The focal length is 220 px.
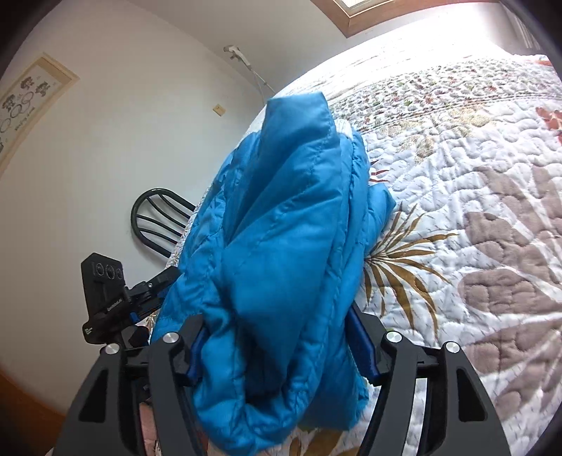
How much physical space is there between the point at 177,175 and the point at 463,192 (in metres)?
1.45

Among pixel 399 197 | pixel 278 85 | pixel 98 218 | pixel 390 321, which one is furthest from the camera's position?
pixel 278 85

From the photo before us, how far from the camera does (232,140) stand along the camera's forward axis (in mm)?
1548

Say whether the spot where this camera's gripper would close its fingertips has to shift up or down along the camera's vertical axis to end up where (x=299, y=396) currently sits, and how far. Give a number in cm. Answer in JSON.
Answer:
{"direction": "down", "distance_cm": 3.3}

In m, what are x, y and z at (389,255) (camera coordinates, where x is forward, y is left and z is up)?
(0.155, -0.086, -0.013)

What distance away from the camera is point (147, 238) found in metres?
1.08

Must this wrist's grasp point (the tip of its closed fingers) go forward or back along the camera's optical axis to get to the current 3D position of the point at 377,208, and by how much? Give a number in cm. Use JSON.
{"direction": "forward", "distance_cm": 2.4}

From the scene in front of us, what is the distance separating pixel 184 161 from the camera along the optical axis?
1290 millimetres

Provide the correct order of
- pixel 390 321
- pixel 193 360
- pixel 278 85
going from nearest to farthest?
pixel 193 360, pixel 390 321, pixel 278 85

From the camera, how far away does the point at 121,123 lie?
37.94 inches

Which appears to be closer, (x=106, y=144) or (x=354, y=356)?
(x=354, y=356)

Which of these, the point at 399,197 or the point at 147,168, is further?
the point at 147,168

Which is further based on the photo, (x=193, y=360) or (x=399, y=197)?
(x=399, y=197)

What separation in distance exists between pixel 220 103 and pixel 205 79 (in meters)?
0.29

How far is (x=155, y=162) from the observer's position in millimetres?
1146

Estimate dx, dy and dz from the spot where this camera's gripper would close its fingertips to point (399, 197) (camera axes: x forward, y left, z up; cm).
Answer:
(4.4, -10.7, 7.5)

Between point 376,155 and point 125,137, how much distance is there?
145.8 cm

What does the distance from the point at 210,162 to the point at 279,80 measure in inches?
37.81

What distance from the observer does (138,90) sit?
101.0 centimetres

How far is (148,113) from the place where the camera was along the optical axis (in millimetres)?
1089

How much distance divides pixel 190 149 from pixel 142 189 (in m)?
0.45

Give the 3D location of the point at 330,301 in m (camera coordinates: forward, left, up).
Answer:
(0.091, -0.022, -0.028)

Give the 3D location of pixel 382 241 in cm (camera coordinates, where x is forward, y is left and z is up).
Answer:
(16.6, -8.5, -0.2)

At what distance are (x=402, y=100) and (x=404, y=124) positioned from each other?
54mm

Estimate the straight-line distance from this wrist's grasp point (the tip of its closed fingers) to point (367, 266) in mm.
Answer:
80

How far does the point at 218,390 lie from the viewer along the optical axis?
0.230 ft

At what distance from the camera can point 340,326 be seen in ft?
0.30
